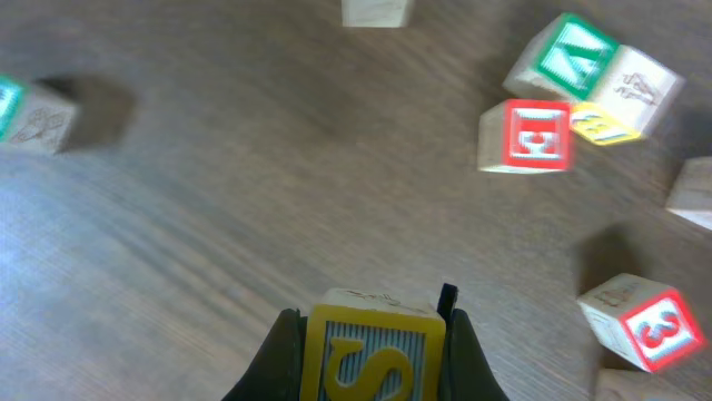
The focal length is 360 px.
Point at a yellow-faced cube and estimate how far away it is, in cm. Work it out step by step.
Pixel: (374, 333)
Edges: (306, 343), (440, 356)
Apparent size = √((440 − 306)² + (356 − 343)²) = 135 px
Physical size ≈ 2.8 cm
Distance = focal length × physical size ÷ apparent size = 360 × 2.8 ÷ 135 = 7.5 cm
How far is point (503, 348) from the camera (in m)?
0.20
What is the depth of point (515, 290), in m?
0.19
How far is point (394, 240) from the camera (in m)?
0.19
